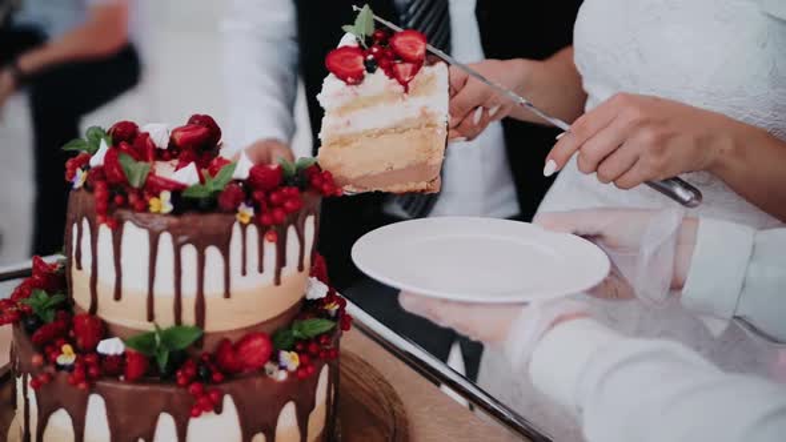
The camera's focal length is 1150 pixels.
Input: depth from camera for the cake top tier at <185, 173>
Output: 83 cm, roughly.
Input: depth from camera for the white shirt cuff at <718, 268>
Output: 85 cm, roughly.
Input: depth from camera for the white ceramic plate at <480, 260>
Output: 86 cm, roughly.
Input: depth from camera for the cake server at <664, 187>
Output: 93 cm, roughly.
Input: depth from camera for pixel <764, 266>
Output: 85 cm, roughly.
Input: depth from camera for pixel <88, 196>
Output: 83 cm, roughly.
